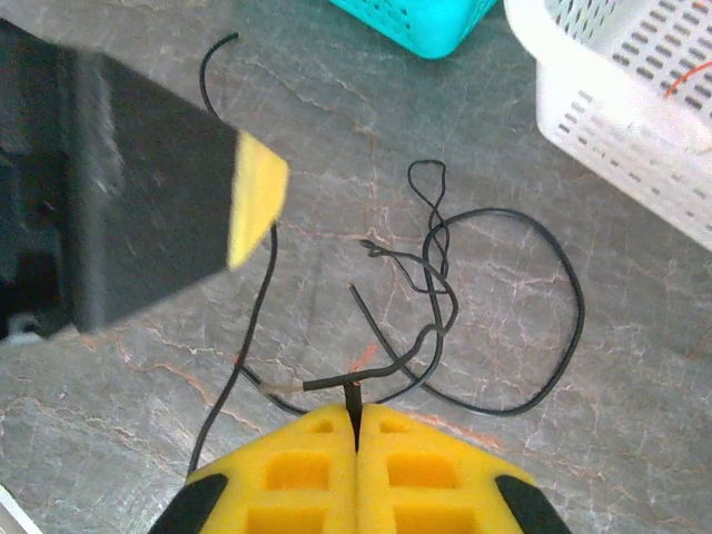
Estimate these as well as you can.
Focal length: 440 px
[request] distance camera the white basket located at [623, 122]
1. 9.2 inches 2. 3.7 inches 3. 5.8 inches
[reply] 3. 5.8 inches
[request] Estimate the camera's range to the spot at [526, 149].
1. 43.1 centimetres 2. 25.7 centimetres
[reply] 2. 25.7 centimetres
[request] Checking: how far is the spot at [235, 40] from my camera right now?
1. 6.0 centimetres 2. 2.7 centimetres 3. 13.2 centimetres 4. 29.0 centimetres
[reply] 4. 29.0 centimetres
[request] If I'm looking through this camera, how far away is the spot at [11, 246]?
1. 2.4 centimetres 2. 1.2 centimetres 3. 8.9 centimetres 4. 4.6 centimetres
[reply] 3. 8.9 centimetres
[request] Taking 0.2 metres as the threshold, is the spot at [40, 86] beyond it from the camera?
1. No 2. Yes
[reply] 1. No
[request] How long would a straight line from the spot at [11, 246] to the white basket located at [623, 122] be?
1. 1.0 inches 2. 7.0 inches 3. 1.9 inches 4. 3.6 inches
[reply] 2. 7.0 inches
